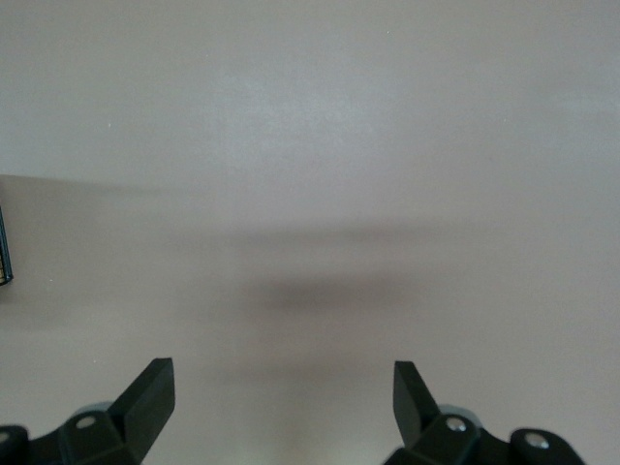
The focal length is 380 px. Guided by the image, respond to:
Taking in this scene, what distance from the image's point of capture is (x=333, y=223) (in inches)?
21.11

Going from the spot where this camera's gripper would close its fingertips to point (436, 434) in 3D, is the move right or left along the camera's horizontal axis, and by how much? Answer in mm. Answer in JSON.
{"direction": "right", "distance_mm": 45}

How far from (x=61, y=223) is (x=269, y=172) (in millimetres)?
309

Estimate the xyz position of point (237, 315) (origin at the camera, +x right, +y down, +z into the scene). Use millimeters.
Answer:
(-111, 121, 558)

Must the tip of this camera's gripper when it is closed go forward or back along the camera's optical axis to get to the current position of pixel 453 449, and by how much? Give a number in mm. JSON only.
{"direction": "back", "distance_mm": 69}

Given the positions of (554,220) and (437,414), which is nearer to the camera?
(437,414)

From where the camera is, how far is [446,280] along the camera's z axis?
552mm

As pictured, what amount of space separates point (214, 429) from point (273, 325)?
200mm

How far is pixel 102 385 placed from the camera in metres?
0.577

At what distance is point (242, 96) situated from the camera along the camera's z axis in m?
0.506

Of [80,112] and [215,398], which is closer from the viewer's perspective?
[80,112]

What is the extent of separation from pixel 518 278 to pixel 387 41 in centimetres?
38.7

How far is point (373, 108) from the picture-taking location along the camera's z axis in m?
0.510

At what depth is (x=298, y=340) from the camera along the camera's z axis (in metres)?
0.566

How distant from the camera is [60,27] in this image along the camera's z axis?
1.609 ft

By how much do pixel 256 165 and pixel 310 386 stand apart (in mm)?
344

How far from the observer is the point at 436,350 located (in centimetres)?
57.0

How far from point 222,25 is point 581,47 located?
18.92 inches

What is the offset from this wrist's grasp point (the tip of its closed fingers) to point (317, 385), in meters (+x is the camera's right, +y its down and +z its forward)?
(0.018, 0.174, 0.414)

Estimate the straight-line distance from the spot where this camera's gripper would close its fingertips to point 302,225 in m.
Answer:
0.380

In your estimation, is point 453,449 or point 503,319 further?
point 503,319

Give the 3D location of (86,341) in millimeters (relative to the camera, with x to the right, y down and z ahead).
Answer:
(-343, 163, 565)

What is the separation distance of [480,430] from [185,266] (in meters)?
0.497

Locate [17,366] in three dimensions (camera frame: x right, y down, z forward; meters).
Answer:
(-0.452, 0.204, 0.571)

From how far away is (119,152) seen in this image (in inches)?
20.39
